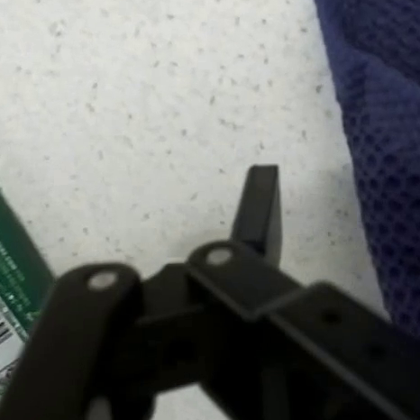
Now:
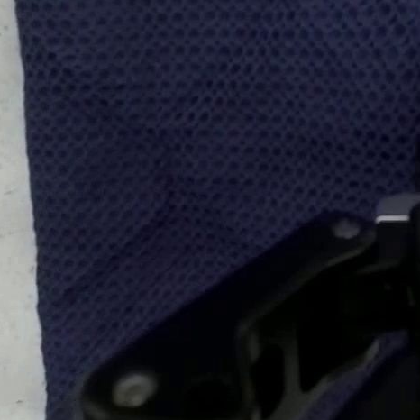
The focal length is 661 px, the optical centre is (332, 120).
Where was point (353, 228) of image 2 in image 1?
on the gripper
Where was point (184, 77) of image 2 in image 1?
out of view
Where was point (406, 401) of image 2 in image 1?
on the gripper
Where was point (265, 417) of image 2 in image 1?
on the gripper
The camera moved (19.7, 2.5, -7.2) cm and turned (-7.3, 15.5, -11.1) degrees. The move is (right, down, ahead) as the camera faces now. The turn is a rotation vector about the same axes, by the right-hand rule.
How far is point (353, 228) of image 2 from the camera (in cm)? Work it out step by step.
Match in image 1: it moves with the camera, so can't triangulate
Estimated depth: about 12.1 cm
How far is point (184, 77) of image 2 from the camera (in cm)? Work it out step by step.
Match in image 1: out of view, so can't triangulate
Estimated depth: about 21.0 cm
